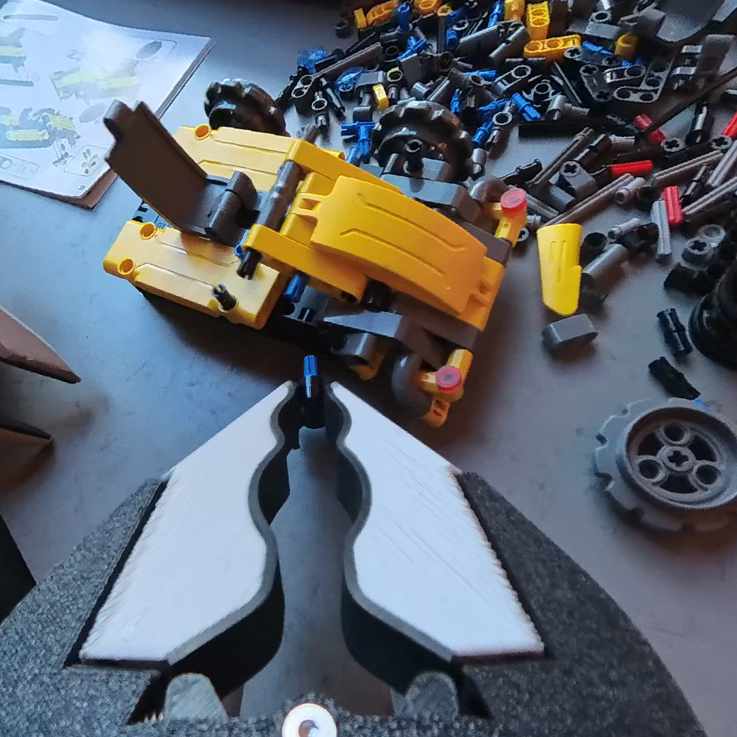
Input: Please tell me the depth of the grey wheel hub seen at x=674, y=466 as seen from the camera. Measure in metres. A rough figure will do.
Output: 0.14
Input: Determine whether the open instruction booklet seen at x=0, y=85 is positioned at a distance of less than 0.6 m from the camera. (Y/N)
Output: Y.
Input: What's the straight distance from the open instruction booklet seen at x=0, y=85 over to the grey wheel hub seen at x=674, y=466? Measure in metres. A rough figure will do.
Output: 0.40
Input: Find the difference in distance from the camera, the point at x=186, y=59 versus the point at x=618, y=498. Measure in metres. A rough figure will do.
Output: 0.14
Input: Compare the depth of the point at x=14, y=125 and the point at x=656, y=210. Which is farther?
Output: point at x=14, y=125
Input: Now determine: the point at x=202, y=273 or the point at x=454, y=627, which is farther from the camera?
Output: point at x=202, y=273
